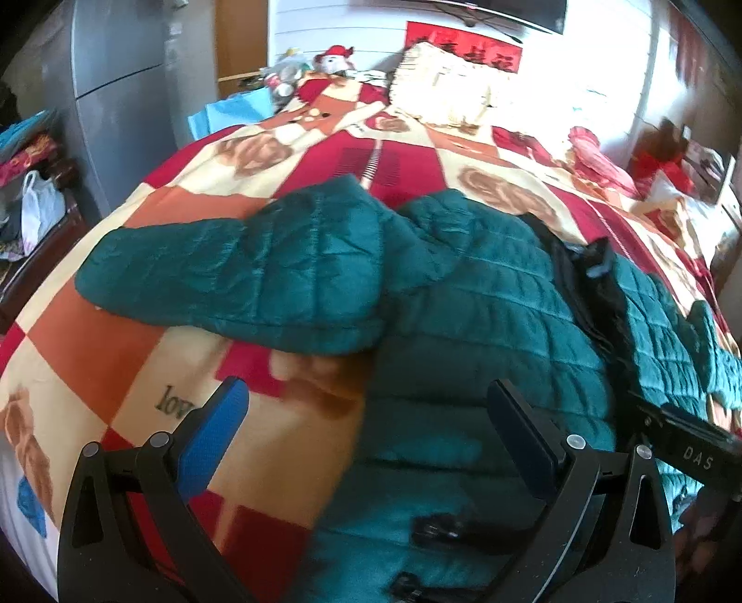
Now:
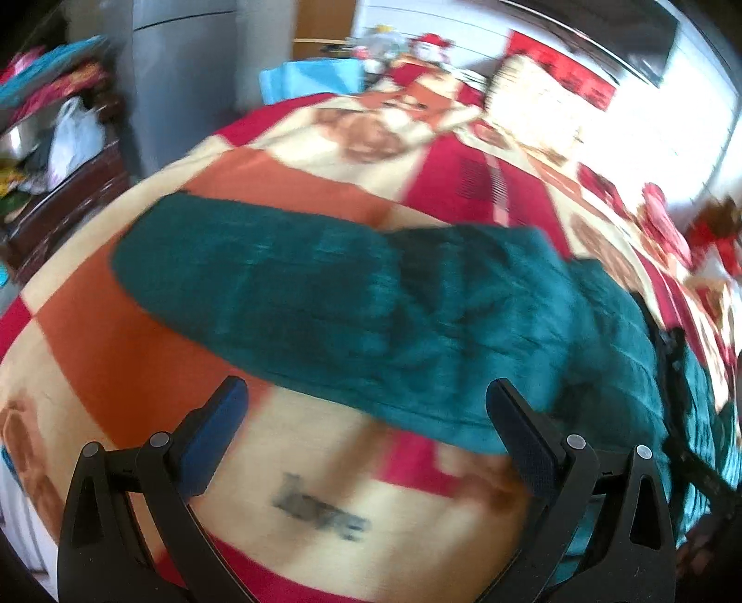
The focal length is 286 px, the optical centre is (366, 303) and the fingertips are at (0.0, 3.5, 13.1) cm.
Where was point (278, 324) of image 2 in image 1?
[160, 288]
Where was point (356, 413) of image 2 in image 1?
[212, 337]
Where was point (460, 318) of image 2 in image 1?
[268, 253]
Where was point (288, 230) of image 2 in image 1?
[179, 234]
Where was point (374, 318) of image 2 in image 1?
[215, 269]
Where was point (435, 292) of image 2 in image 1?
[255, 242]
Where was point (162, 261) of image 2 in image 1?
[105, 272]
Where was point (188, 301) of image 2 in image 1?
[118, 290]
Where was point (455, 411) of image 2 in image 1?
[259, 316]
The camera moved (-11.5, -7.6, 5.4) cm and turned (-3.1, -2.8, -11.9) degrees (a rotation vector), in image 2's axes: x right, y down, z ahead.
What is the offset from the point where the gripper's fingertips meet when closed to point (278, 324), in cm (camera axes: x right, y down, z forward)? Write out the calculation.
Match in image 1: (160, 288)
Lens distortion: too large to triangulate
Depth by eye ~ 16.7 cm
Right of the camera ~ -5.4 cm
Down from the camera ~ 1.3 cm
From the fingertips = (right, down, depth) - fingertips = (-5.4, 1.3, 16.7) - (0.0, 3.5, 13.1) = (-5.4, -2.2, 3.6) cm
If I closed now, would that point be between the fingertips? no
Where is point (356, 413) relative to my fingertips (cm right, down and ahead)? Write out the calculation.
Match in image 1: (212, 337)
Lens distortion: too large to triangulate
Depth by eye ~ 16.5 cm
Right of the camera ~ -0.6 cm
Down from the camera ~ 6.7 cm
From the fingertips = (right, down, depth) - fingertips = (-0.6, 6.7, 16.5) - (0.0, 3.5, 13.1) = (-0.6, 3.2, 3.4) cm
If I closed now, would that point be between the fingertips? no
